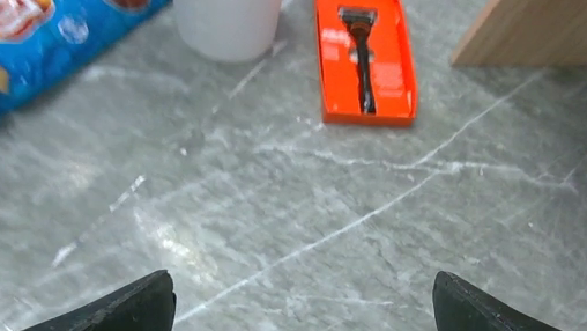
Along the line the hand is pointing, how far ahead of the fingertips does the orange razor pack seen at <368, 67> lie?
The approach depth from the fingertips to the orange razor pack seen at <368, 67> is about 0.365 m.
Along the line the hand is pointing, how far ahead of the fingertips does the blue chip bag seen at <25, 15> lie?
The approach depth from the fingertips to the blue chip bag seen at <25, 15> is about 0.330 m.
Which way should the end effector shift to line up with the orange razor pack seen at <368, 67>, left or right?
In this image, the orange razor pack seen at <368, 67> sits on the gripper's right.
